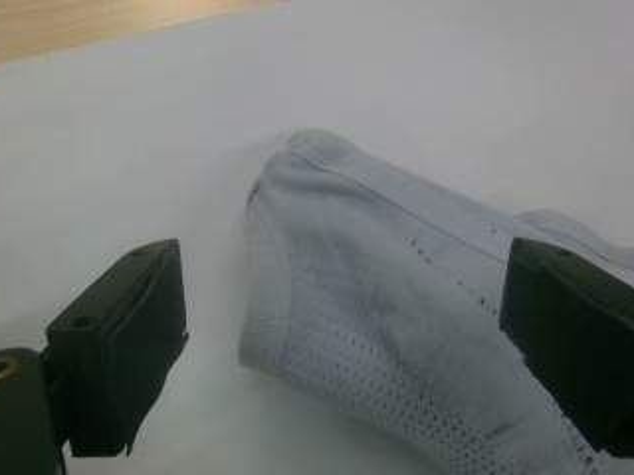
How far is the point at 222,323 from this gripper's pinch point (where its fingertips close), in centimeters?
8.5

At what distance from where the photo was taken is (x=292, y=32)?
25.5 centimetres

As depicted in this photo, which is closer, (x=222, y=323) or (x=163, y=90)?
(x=222, y=323)

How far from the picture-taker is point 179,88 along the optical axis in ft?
0.728

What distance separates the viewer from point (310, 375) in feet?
0.482

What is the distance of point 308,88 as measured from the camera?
24.0 cm

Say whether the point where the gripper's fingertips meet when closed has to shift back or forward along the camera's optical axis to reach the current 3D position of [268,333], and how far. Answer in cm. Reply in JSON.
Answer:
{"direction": "forward", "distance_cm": 3.1}

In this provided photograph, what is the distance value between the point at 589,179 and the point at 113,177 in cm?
26.3

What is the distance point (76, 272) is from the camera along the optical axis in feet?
0.575

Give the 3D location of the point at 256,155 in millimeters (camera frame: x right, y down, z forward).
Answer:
(-31, -42, 217)

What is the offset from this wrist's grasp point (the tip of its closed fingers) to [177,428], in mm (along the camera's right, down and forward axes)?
(-58, 65, 47)

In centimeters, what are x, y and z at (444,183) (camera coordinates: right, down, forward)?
(6.8, -2.9, 23.5)

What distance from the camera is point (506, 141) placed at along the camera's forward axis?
0.843ft

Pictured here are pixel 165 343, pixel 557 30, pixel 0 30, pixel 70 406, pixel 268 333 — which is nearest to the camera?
pixel 70 406

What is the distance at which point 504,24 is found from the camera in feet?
0.984

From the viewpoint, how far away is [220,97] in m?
0.225

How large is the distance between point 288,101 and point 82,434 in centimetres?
19.9

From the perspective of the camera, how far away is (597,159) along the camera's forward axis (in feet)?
0.878

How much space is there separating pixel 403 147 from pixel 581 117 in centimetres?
13.1

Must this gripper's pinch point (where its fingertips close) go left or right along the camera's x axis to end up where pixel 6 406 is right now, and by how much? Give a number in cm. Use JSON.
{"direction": "left", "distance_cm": 4.5}

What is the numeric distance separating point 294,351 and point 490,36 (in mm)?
258

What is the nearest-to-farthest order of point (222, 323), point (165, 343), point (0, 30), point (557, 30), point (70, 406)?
point (70, 406), point (165, 343), point (222, 323), point (0, 30), point (557, 30)

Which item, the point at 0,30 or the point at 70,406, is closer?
the point at 70,406

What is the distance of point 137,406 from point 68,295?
122mm

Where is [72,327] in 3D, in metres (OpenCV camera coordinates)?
(-0.037, 0.013, 0.062)

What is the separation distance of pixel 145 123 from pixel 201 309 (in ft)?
0.324

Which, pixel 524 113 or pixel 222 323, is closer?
pixel 222 323
